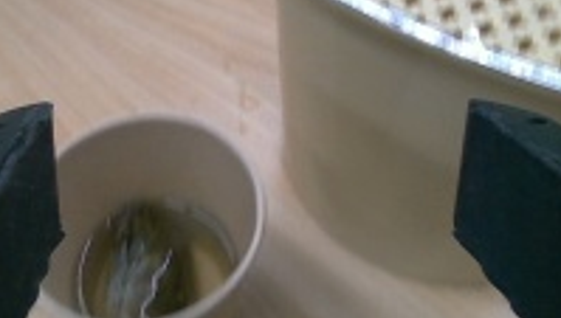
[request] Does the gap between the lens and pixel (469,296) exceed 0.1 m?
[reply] yes
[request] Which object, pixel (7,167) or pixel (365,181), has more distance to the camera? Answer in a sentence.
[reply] Pixel (365,181) is more distant.
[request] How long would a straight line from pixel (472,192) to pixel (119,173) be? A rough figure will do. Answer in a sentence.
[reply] The distance is about 0.14 m.
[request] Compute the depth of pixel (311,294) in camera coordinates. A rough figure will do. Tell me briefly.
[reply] 0.26 m, roughly.
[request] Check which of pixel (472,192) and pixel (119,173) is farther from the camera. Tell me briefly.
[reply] Probably pixel (119,173).
